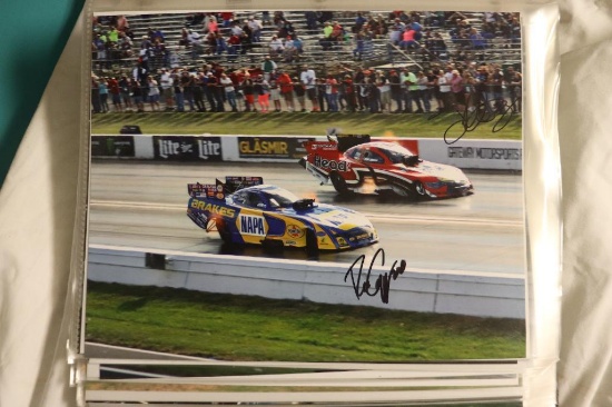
Camera distance of the photograph at <303, 196>?
=> roughly 59.6 cm
Tell me the distance from the camera to the spot at pixel <18, 81>.
=> roughly 64.0 cm
Quick one: depth of the spot at pixel <480, 60>?
=> roughly 59.5 cm
How far would I have to move to get from the photograph at <303, 196> to the spot at pixel <480, 60> in a straight line?
=> roughly 12.9 cm
Compute the depth of the spot at pixel <297, 142> in camera coordinates.
=> roughly 59.9 cm
